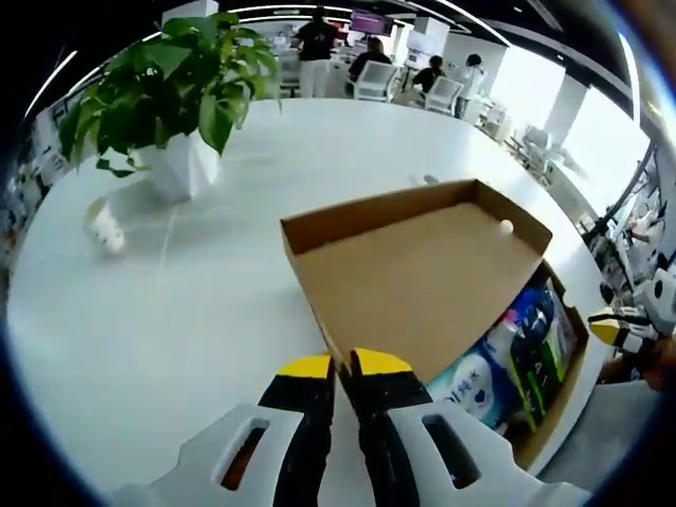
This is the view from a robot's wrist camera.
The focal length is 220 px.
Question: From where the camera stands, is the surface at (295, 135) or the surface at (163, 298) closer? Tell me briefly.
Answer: the surface at (163, 298)

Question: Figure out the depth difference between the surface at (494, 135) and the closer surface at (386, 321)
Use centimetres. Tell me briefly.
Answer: Around 315.2 centimetres, I think.

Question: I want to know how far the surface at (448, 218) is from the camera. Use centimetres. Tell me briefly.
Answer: The depth is 25.2 centimetres.

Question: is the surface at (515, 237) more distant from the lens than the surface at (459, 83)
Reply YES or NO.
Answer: NO

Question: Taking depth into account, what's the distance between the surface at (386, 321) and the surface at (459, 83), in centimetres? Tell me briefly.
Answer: approx 338.8 centimetres

